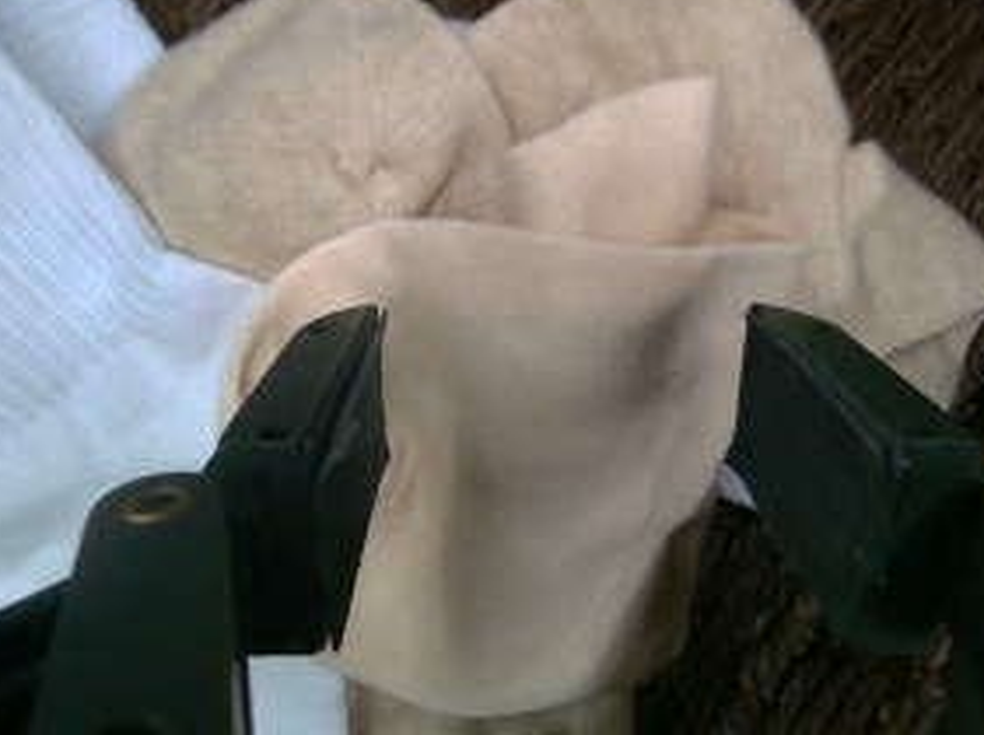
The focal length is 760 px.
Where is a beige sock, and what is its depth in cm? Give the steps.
Location: (295, 127)
Edge pixels: (154, 222), (448, 32)
Apparent size = sqrt((448 - 154)^2 + (222 - 32)^2) = 350 px
Real size ≈ 5.8 cm
Depth = focal length * real size / apparent size = 760 * 5.8 / 350 = 12.6 cm
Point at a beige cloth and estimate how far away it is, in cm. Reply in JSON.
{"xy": [684, 201], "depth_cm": 10.8}
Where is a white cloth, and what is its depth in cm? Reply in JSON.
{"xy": [22, 334], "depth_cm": 12.2}
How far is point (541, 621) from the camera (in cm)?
11.1
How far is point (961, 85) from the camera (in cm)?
17.6
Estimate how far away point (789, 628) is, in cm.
15.9
